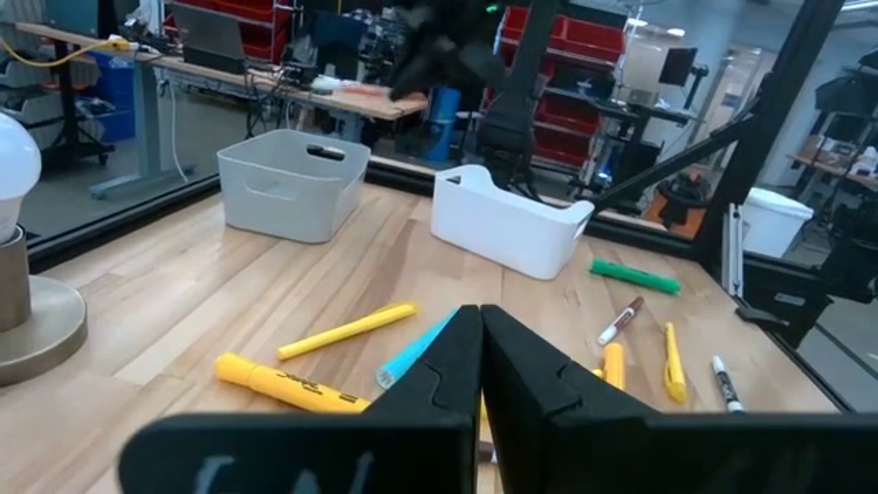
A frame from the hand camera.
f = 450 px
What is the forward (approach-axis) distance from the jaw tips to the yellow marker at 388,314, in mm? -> 260 mm
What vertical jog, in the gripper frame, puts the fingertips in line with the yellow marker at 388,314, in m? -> down: 0.134 m
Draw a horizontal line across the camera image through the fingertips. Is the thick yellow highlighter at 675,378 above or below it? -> below
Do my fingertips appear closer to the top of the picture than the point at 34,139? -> no
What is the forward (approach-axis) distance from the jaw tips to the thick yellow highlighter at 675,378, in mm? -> 239 mm
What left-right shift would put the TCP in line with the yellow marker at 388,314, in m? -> left: 0.059 m
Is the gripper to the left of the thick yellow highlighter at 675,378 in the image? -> yes
